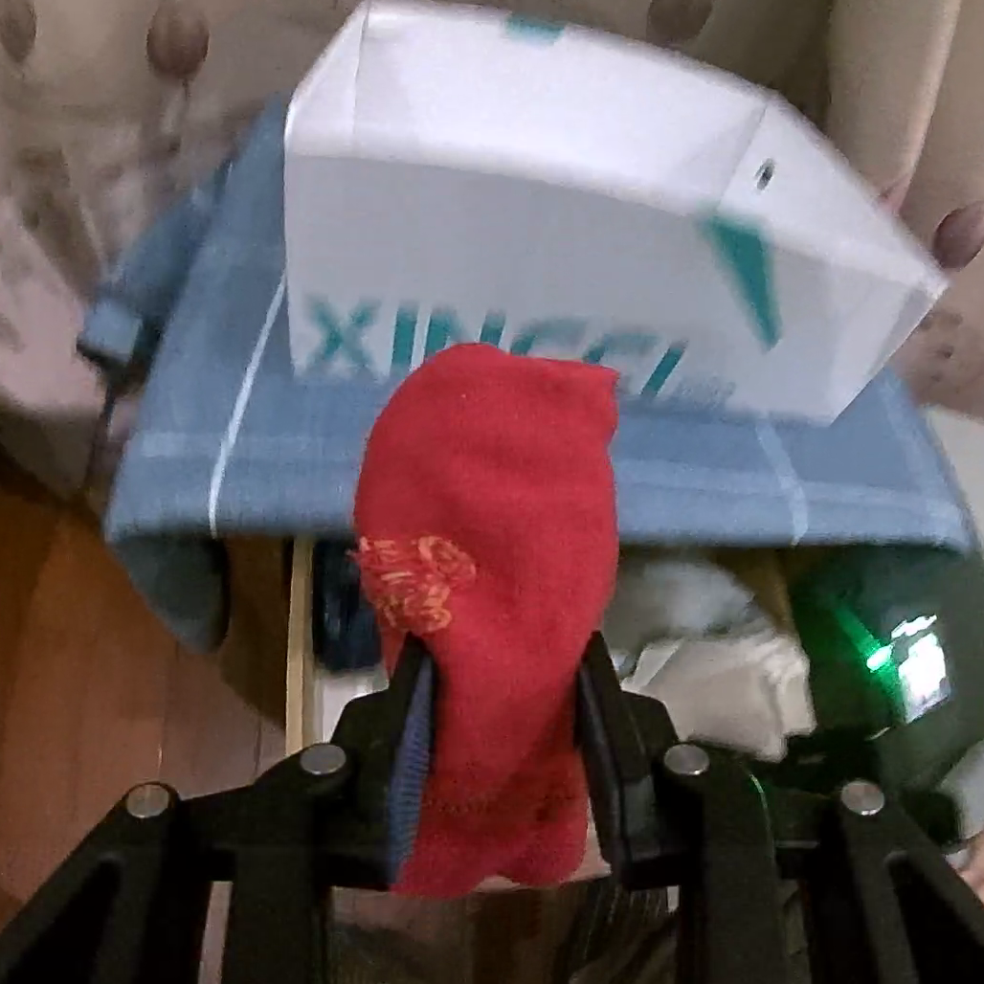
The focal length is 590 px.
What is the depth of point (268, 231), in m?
0.293
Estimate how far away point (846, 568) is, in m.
0.414
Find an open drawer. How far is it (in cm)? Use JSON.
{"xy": [300, 632], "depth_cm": 33.9}
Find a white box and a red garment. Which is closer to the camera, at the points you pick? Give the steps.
White box: pixel (560, 211), depth ≈ 18.3 cm
Red garment: pixel (489, 555), depth ≈ 10.7 cm
Compare the depths: 10.7 < 18.3
Closer to the camera: red garment
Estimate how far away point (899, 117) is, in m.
0.287
